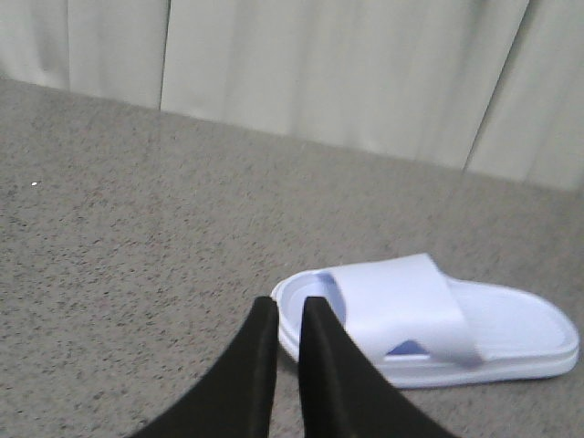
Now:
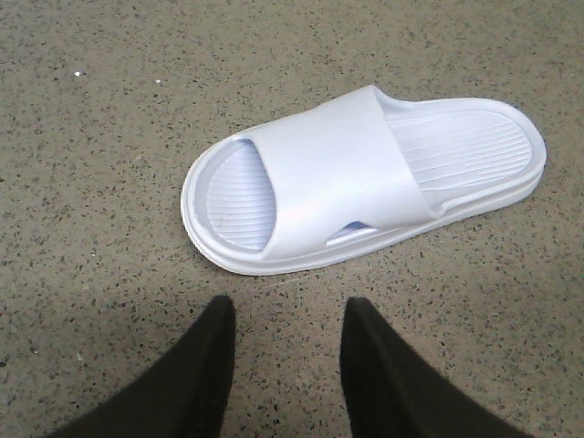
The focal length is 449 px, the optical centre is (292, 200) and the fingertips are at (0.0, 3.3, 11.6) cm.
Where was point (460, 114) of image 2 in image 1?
[499, 299]
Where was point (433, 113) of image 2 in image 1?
[475, 293]
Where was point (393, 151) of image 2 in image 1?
[445, 293]
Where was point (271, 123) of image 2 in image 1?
[346, 266]
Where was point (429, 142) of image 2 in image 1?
[472, 312]
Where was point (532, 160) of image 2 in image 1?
[566, 340]
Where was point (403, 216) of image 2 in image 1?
[454, 349]
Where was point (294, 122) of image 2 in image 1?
[363, 265]
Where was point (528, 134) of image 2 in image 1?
[559, 323]
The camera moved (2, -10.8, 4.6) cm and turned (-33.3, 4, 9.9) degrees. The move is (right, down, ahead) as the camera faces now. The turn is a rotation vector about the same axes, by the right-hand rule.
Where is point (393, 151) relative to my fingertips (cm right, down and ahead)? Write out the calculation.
Match in image 1: (445, 293)
Lens distortion: small
Corrected for the turn = (445, 293) rotated by (33.3, -4, -9.9) degrees = (410, -3)
Shift in y = -3 - 151 = -154 px
Pixels from centre = -3 - 200 = -203 px
Depth = (focal length × move down - pixels from centre × move ahead) / shift = (449 × (-10.8) - (-203) × 4.6) / (-154) = (-4849.2 - (-933.8)) / (-154) = -3915.4 / (-154) = 25.4 cm
Right of the camera = (x - centre x) × depth / focal length = (393 - 292) × 25.4 / 449 = 5.7 cm
Down from the camera = (y - centre y) × depth / focal length = (151 - 200) × 25.4 / 449 = -2.8 cm
From the fingertips = (right, down, depth) - fingertips = (5.7, -2.8, 25.4) - (0.0, 3.3, 11.6) = (5.7, -6.1, 13.8) cm
Would the fingertips close on that exact spot? no
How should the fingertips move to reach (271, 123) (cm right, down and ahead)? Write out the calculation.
Match in image 1: (346, 266)
Lens distortion: small
Corrected for the turn = (346, 266) rotated by (33.3, -4, -9.9) degrees = (304, -16)
Shift in y = -16 - 123 = -139 px
Pixels from centre = -16 - 200 = -216 px
Depth = (focal length × move down - pixels from centre × move ahead) / shift = (449 × (-10.8) - (-216) × 4.6) / (-139) = (-4849.2 - (-993.6)) / (-139) = -3855.6 / (-139) = 27.7 cm
Right of the camera = (x - centre x) × depth / focal length = (271 - 292) × 27.7 / 449 = -1.3 cm
Down from the camera = (y - centre y) × depth / focal length = (123 - 200) × 27.7 / 449 = -4.8 cm
From the fingertips = (right, down, depth) - fingertips = (-1.3, -4.8, 27.7) - (0.0, 3.3, 11.6) = (-1.3, -8.1, 16.1) cm
Would the fingertips close on that exact spot? no
